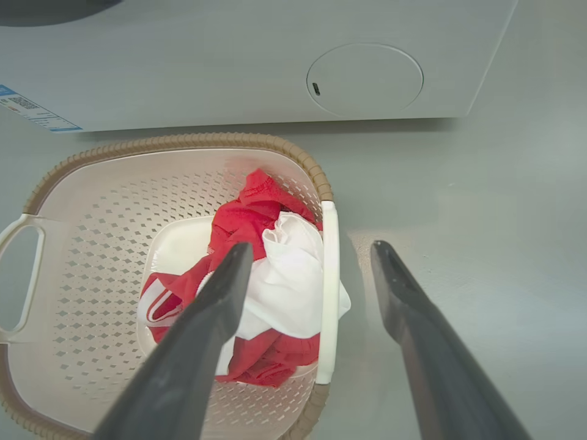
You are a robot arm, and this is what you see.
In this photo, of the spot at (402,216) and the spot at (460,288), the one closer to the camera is the spot at (460,288).
